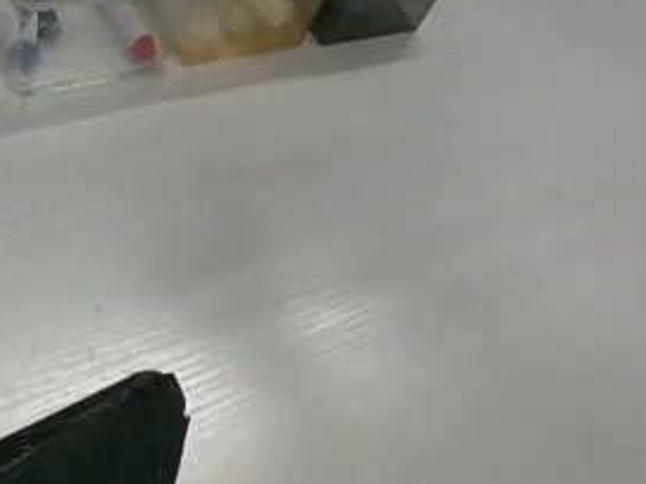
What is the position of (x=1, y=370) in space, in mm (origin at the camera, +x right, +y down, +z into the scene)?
(-124, 51, 383)

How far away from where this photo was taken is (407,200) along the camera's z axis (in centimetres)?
49.5

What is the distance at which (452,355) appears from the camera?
0.453 meters

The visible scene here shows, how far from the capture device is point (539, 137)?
55.7cm

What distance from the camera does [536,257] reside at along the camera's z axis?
1.659ft

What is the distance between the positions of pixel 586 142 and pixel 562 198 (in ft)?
0.181

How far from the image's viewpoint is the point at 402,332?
0.451 metres

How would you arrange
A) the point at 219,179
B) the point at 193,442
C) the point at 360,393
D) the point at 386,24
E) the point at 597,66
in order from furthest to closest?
1. the point at 597,66
2. the point at 386,24
3. the point at 219,179
4. the point at 360,393
5. the point at 193,442

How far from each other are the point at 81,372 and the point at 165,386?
0.832 feet

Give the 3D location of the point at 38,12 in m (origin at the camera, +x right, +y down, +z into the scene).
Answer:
(-0.116, -0.095, 0.413)

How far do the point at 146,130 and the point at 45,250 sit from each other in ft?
0.269

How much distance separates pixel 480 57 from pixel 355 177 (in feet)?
0.467

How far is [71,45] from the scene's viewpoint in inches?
18.47

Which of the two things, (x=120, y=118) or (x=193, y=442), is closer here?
(x=193, y=442)

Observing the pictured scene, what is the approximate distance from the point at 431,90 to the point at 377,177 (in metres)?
0.081

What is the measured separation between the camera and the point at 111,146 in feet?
1.488

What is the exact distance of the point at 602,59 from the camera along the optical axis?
2.027 feet

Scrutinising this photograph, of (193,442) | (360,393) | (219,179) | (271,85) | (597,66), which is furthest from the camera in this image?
(597,66)

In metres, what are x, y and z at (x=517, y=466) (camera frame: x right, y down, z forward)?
(0.094, 0.109, 0.432)

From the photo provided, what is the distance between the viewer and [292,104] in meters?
0.504

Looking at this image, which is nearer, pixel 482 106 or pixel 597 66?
pixel 482 106

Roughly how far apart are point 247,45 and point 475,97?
0.142 meters

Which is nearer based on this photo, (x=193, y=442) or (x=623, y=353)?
(x=193, y=442)
